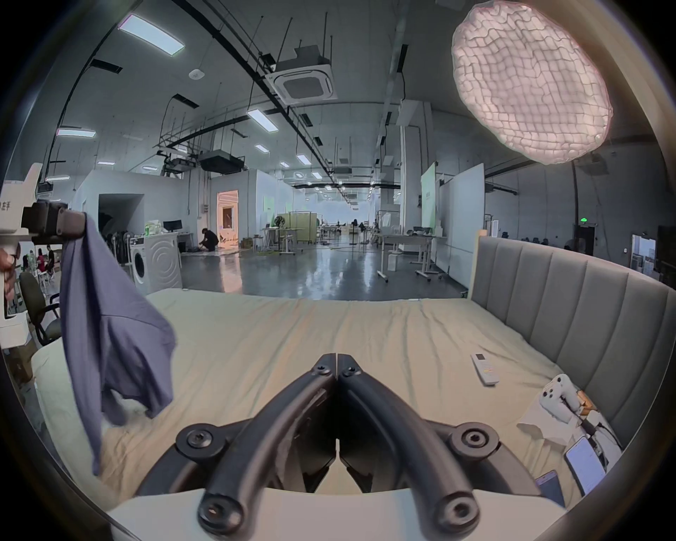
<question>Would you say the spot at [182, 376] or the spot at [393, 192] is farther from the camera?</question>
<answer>the spot at [393, 192]</answer>
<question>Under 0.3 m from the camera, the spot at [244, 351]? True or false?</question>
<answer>false</answer>
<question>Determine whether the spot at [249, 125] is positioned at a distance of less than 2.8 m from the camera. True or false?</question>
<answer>false</answer>
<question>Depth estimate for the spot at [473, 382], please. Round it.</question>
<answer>0.4 m</answer>
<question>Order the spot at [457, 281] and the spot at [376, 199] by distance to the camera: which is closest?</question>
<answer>the spot at [457, 281]</answer>
